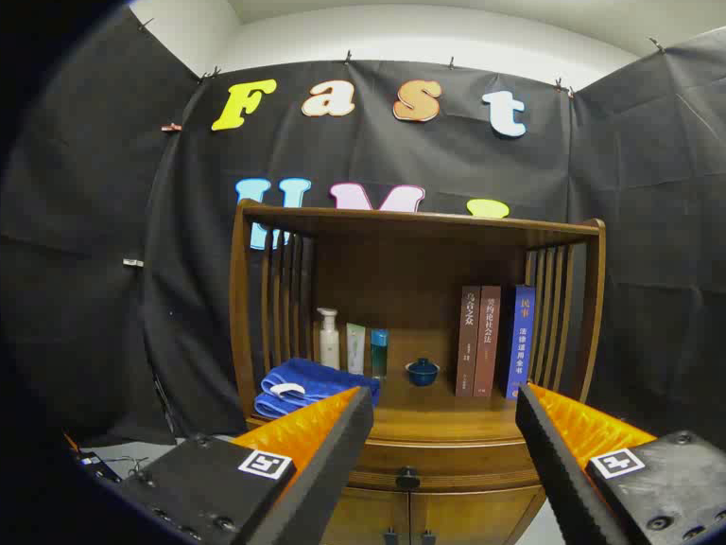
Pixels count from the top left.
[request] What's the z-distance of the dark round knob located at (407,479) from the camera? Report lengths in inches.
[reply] The camera is 14.9 inches from the dark round knob located at (407,479).
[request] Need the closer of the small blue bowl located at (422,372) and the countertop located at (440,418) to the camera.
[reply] I'd say the countertop.
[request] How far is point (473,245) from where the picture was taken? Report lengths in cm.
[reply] That's 70.4 centimeters.
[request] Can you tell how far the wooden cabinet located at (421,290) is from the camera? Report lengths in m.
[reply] It's roughly 0.733 meters from the lens.
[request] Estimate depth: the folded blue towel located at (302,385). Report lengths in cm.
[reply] Maybe 50.0 centimeters.
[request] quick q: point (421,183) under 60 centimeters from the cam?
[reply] no
